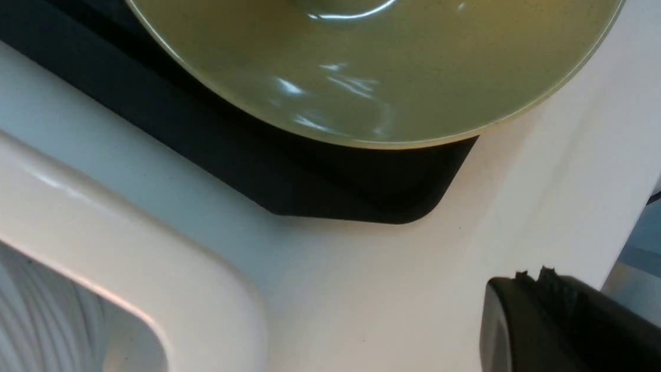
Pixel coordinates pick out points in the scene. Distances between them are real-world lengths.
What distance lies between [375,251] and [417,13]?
0.127 meters

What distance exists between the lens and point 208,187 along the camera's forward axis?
27.7cm

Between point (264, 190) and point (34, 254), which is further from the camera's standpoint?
point (264, 190)

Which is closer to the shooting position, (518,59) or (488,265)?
(518,59)

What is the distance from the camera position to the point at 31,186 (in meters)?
0.127

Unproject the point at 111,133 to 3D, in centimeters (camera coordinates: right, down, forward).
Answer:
(-11.0, -2.6, 26.9)

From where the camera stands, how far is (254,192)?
0.264 m

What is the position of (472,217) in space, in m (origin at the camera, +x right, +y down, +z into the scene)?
(0.080, 0.018, 0.299)

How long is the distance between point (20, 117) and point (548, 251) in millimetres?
289

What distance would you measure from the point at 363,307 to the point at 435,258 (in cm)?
4.9

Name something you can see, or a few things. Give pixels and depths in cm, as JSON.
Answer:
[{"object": "bowl", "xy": [376, 54], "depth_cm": 26.5}]

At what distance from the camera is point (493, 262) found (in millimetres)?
300

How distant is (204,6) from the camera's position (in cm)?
22.7

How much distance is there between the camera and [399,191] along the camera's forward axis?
283 mm

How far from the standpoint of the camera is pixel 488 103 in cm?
22.0

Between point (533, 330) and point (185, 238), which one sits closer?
point (533, 330)

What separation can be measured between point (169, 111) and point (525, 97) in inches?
6.37

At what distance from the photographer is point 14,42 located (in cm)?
24.9
